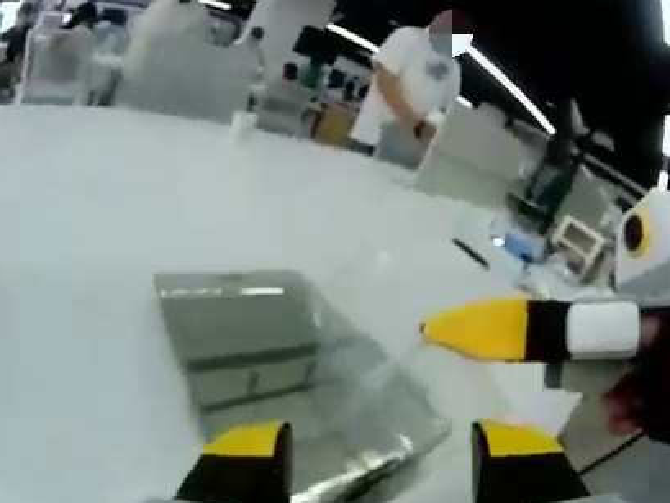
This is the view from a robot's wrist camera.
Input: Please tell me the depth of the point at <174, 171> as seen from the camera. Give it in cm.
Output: 58.6 centimeters, roughly.
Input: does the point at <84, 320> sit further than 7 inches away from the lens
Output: Yes
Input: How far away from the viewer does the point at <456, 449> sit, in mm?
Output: It's roughly 264 millimeters from the lens.
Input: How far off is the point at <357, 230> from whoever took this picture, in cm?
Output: 64.4 centimeters from the camera.
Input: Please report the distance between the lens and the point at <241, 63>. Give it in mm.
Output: 1144 millimeters, roughly.
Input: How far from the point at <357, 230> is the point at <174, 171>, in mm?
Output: Around 363 millimeters.
